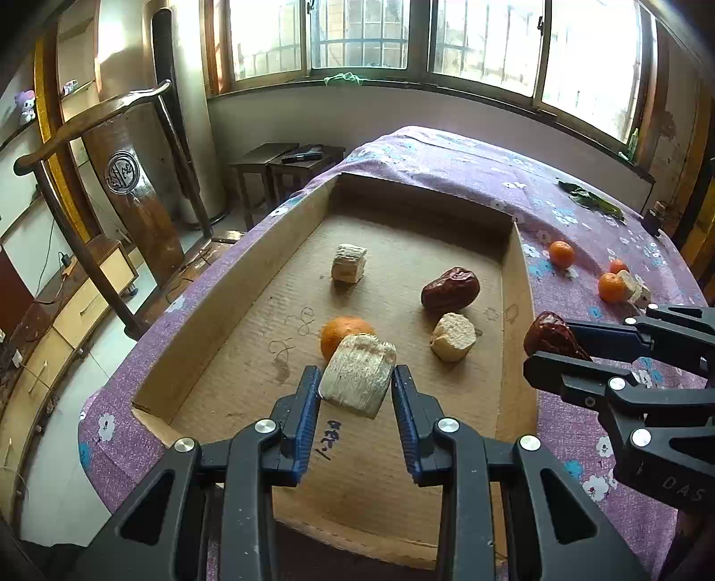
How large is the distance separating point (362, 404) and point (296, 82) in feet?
5.442

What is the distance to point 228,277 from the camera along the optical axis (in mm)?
174

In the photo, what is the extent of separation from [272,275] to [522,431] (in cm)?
21.6

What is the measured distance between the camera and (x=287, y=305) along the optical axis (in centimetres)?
20.5

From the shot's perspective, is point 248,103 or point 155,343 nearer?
point 155,343

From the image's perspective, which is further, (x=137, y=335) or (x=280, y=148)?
(x=280, y=148)

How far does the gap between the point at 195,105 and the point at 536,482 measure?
6.369ft

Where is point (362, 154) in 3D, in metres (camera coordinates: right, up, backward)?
(0.010, 0.250, -0.422)

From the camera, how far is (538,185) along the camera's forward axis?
1.442 feet

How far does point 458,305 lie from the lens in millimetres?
195

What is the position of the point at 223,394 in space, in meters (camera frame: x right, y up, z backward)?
(-0.085, -0.059, -0.154)

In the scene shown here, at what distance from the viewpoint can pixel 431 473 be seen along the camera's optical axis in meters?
0.065

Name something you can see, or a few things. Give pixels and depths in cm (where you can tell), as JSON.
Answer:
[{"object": "orange", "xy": [339, 336]}, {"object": "cardboard tray", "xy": [250, 268], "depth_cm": 19.6}]

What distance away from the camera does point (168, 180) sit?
138.5 centimetres

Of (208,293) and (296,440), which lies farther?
(208,293)

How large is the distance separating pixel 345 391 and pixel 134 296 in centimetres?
175.4

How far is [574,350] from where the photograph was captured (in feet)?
0.322

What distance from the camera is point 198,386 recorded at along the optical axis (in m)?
0.155
